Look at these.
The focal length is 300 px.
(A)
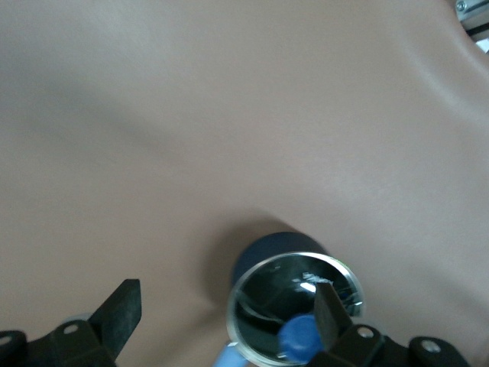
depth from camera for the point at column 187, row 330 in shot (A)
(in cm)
The camera is 45.9 cm from the point at column 187, row 330 in shot (A).
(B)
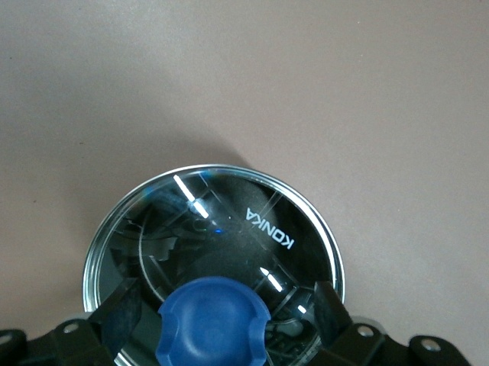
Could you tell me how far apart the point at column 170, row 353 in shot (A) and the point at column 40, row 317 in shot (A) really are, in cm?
I get 20.2 cm.
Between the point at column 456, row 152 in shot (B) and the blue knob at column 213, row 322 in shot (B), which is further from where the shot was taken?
Looks like the point at column 456, row 152 in shot (B).
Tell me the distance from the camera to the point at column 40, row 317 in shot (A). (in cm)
43.7 cm or so.
